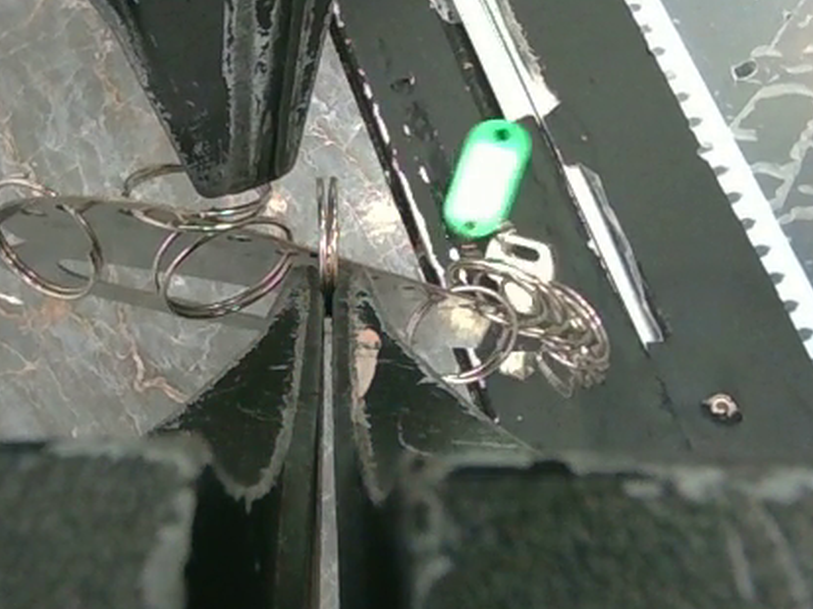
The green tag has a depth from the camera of 32 cm.
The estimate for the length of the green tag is 5 cm.
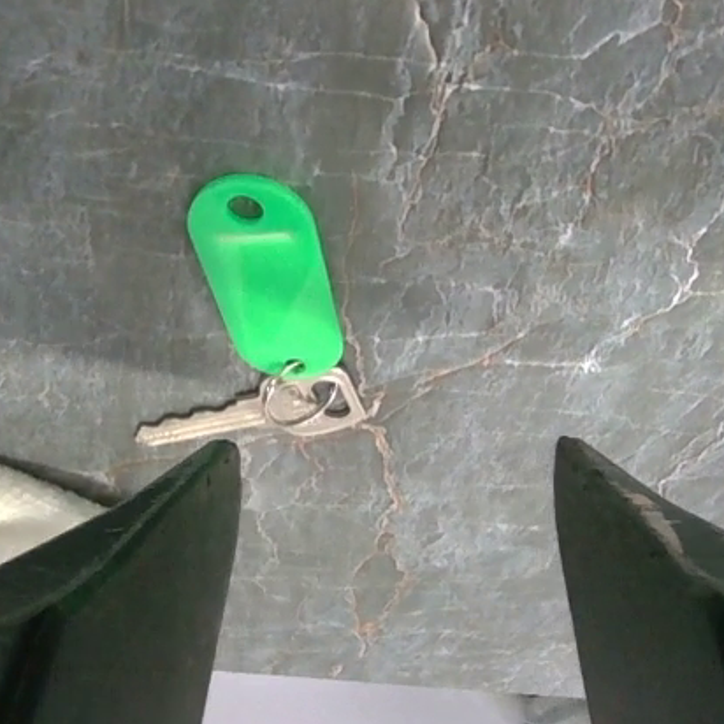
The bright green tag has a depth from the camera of 13 cm.
